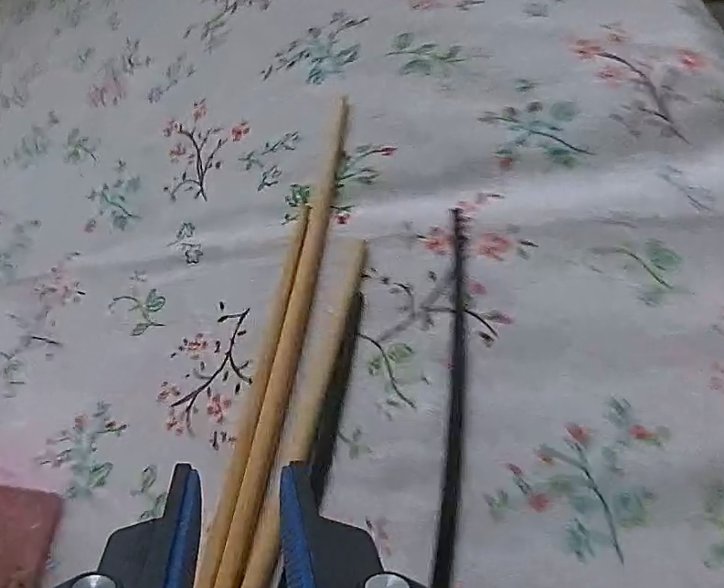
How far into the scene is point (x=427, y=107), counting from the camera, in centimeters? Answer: Roughly 22.1 centimeters
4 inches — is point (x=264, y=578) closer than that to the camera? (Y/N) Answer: N
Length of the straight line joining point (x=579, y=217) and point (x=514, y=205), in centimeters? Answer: Roughly 2.4 centimeters
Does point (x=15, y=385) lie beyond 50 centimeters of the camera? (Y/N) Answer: N
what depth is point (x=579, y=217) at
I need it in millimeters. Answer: Roughly 183 millimeters
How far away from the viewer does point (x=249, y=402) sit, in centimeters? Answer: Roughly 19.7 centimeters
